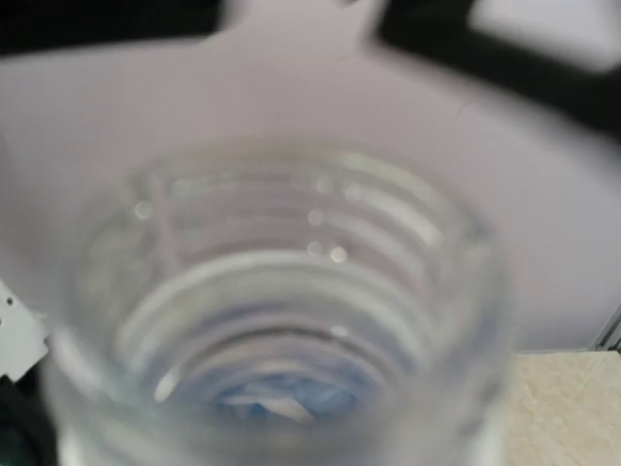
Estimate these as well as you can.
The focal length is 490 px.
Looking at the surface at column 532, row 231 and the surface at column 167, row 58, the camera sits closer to the surface at column 167, row 58.
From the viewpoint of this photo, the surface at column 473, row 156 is 512 millimeters away.
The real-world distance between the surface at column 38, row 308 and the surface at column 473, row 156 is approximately 533 millimeters.
